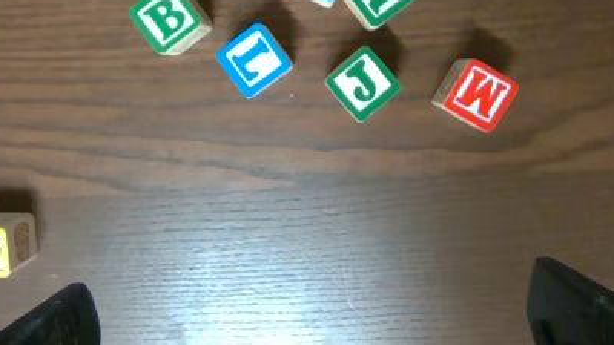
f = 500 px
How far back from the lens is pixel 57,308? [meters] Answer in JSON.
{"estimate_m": 0.084}
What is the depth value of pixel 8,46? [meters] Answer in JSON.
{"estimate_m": 0.295}
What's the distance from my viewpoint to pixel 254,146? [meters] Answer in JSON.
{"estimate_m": 0.303}
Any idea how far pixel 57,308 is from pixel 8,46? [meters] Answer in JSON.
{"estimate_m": 0.273}
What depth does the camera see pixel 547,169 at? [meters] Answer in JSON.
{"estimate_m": 0.300}
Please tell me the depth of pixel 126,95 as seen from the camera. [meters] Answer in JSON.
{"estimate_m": 0.299}
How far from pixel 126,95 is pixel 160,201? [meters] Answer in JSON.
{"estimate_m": 0.069}
